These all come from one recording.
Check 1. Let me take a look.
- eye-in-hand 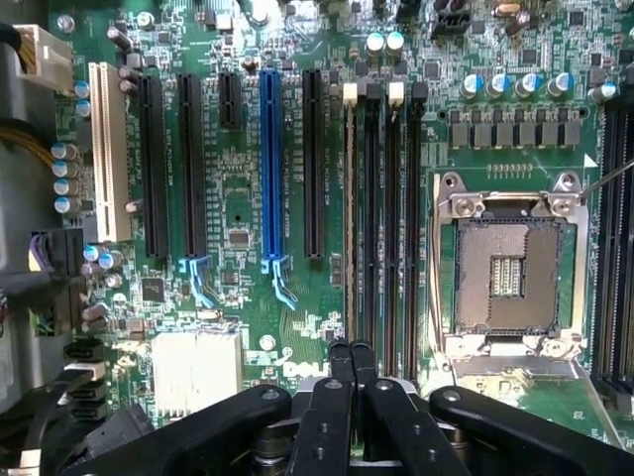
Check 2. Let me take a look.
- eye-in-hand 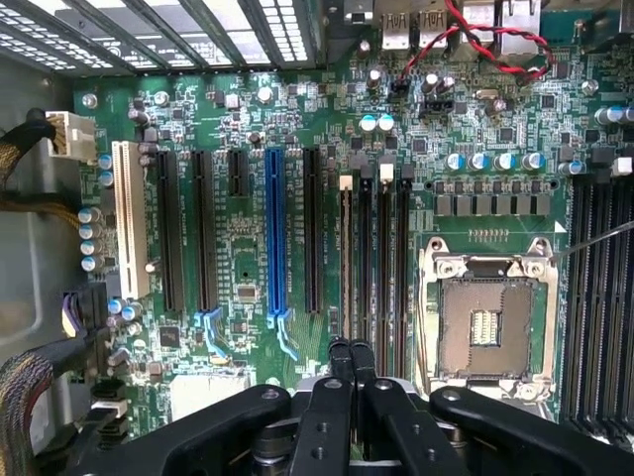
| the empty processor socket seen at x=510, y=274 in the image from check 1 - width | 49 millimeters |
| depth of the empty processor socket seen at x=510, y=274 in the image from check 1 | 193 millimeters |
